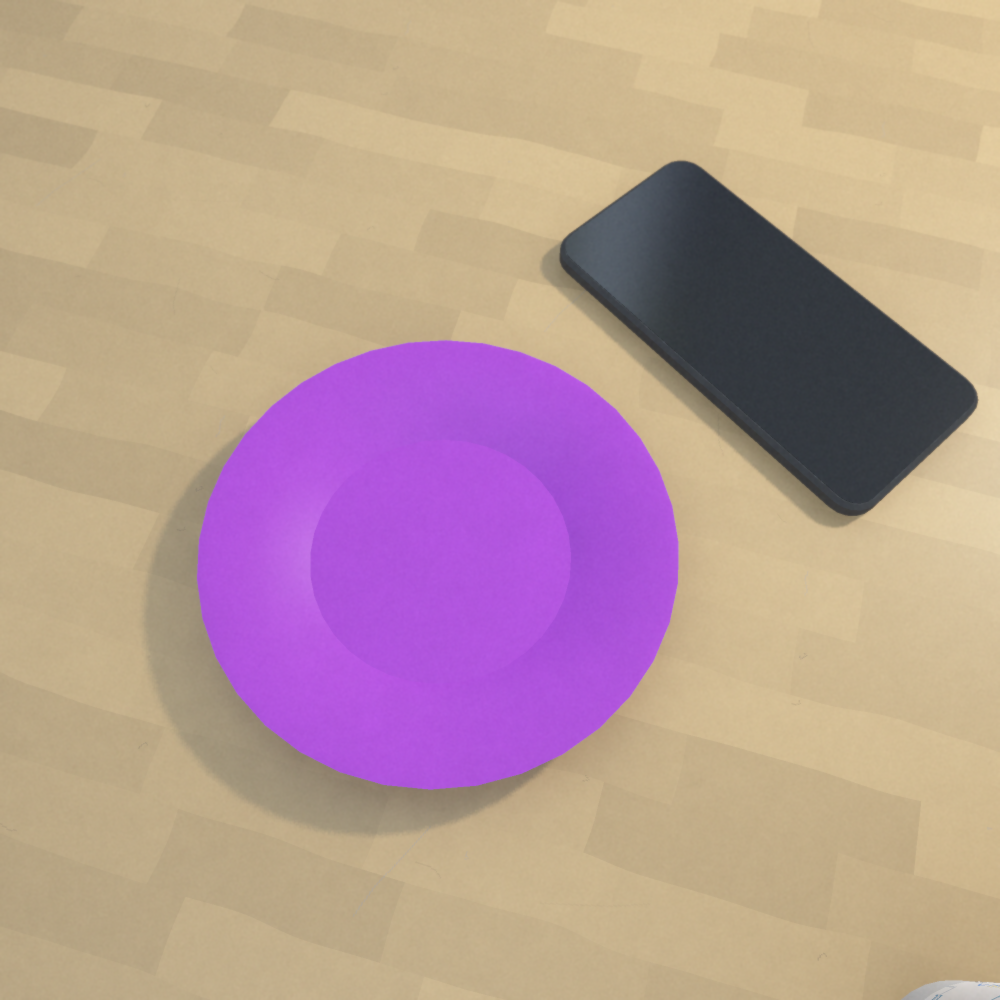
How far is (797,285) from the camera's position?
1.233 feet

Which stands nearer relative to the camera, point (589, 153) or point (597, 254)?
point (597, 254)

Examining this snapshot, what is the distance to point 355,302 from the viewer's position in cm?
38.1

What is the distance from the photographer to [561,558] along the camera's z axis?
13.09 inches

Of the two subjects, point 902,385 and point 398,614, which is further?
point 902,385

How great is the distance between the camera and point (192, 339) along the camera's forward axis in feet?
1.225

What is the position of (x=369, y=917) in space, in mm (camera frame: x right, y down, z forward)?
(-39, 124, 289)

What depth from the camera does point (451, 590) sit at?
1.074ft

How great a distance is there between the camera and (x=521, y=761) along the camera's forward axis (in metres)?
0.293

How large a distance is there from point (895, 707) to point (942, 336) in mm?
150

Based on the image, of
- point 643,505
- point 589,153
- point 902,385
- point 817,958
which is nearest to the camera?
point 817,958

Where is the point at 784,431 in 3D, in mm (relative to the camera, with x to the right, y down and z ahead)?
(102, -25, 349)

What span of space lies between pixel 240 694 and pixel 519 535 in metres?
0.105

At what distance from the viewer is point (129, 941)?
0.938 ft

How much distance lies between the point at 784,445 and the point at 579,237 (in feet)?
0.380

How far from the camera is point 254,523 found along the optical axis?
12.93 inches

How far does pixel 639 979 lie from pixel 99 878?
0.163 meters
